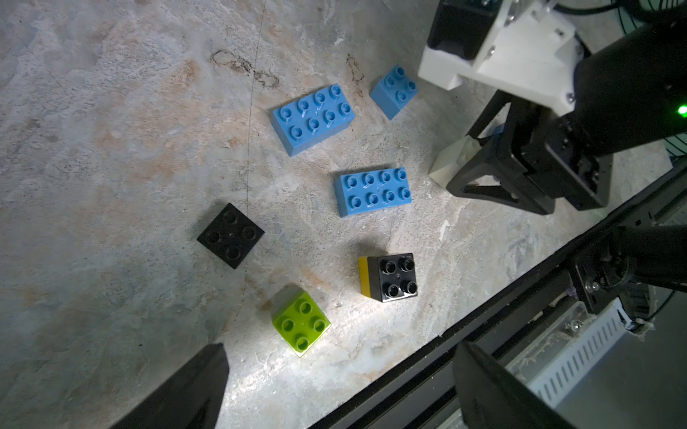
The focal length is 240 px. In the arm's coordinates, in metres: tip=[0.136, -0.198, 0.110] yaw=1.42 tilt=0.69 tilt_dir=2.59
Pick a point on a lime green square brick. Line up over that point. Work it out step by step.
Lime green square brick: pixel (301, 325)
Spot straight below the gripper: (304, 312)
Error right in the image ≈ -0.002 m
Error up in the image ≈ -0.009 m
Image right, in the arm's axes = (cos(yaw), sin(yaw)) = (cos(1.42), sin(1.42)) = (0.150, 0.989)
Image up, in the arm's axes = (-sin(yaw), cos(yaw)) = (-0.989, 0.150)
Move = error right · image right + error up · image up = -0.002 · (0.150, 0.989) + (-0.009) · (-0.989, 0.150) = (0.009, -0.003) m
Goal = tip + move = (0.136, -0.198) + (0.009, -0.003) = (0.145, -0.201) m
Length of the move = √(0.009² + (-0.003)²) = 0.009 m
Lined up before moving (within 0.02 m)? 0.009 < 0.02, so yes
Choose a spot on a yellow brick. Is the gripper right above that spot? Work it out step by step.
Yellow brick: pixel (365, 277)
Spot straight below the gripper: (304, 312)
Error right in the image ≈ 0.052 m
Error up in the image ≈ 0.021 m
Image right, in the arm's axes = (cos(yaw), sin(yaw)) = (cos(1.42), sin(1.42)) = (0.150, 0.989)
Image up, in the arm's axes = (-sin(yaw), cos(yaw)) = (-0.989, 0.150)
Move = error right · image right + error up · image up = 0.052 · (0.150, 0.989) + 0.021 · (-0.989, 0.150) = (-0.013, 0.055) m
Goal = tip + move = (0.136, -0.198) + (-0.013, 0.055) = (0.123, -0.143) m
Length of the move = √((-0.013)² + 0.055²) = 0.057 m
Lined up (within 0.02 m)? 0.057 ≥ 0.02, so no
